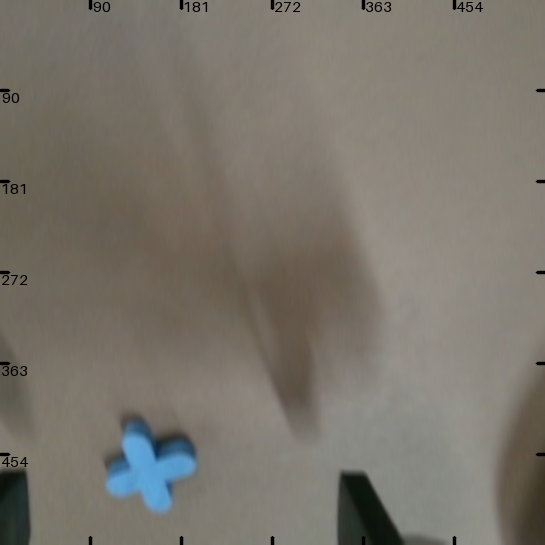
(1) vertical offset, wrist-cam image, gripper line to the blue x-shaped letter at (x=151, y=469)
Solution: 0.9 cm up.
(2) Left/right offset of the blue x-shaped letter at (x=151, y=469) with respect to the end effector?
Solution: 1.0 cm left.
